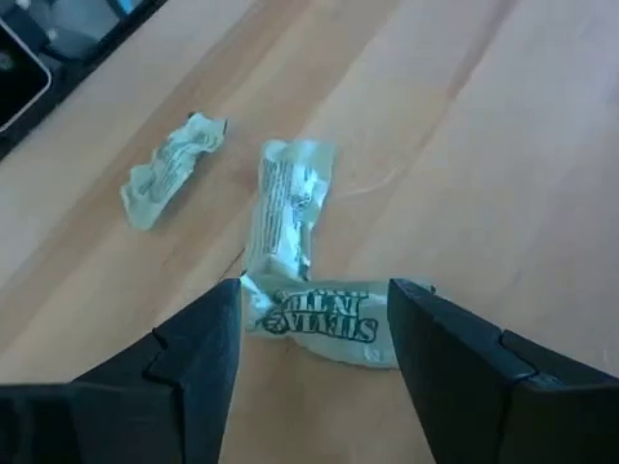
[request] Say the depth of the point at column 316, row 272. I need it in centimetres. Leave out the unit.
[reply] 13.2
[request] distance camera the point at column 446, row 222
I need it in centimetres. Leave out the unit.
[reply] 13.1
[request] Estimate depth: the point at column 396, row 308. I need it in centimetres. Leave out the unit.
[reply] 10.4
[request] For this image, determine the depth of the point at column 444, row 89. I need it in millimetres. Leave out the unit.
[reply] 159
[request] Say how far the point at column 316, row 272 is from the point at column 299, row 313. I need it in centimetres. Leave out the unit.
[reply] 1.9
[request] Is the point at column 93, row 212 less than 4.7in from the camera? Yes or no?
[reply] No
